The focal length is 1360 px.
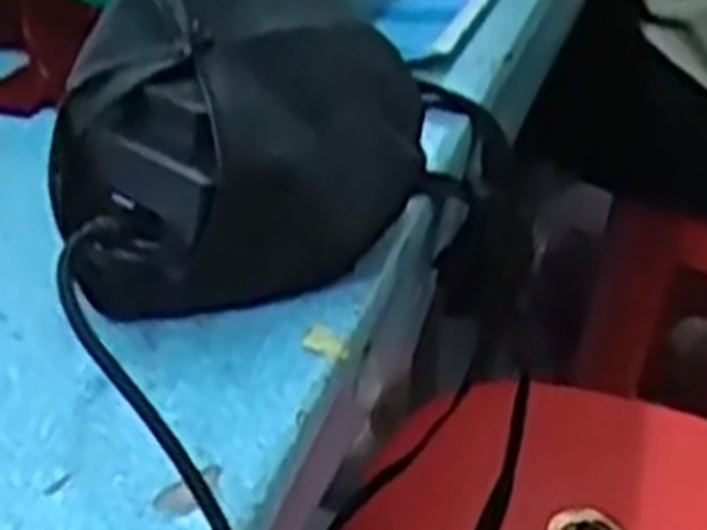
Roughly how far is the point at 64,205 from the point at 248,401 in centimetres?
11.2

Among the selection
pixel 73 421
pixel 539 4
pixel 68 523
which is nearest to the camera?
pixel 68 523

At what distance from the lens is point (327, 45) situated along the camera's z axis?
587mm

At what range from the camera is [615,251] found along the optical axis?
1512 millimetres

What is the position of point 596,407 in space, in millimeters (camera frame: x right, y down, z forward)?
(162, 95, 896)

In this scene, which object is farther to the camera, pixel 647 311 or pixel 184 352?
pixel 647 311

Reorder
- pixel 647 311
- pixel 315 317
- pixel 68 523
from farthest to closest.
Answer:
pixel 647 311 > pixel 315 317 > pixel 68 523

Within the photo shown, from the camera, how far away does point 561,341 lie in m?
1.65

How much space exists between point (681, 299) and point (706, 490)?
740 mm

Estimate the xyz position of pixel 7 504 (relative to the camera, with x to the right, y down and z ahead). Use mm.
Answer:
(-104, 73, 417)

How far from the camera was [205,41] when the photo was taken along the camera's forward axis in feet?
1.89

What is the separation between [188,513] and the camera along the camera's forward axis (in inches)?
16.05

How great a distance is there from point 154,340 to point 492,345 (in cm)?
114.8

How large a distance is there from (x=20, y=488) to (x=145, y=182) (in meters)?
0.14

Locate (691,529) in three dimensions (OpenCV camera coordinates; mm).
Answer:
(213, 166, 837)

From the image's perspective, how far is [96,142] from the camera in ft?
1.71

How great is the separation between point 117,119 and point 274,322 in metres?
0.11

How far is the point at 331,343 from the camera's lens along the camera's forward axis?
500 mm

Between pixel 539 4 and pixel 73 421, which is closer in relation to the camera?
pixel 73 421

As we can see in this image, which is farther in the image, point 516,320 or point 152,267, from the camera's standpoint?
point 516,320

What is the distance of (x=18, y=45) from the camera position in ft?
2.28

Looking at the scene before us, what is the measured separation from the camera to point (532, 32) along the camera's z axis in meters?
1.03

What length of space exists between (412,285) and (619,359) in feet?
3.66
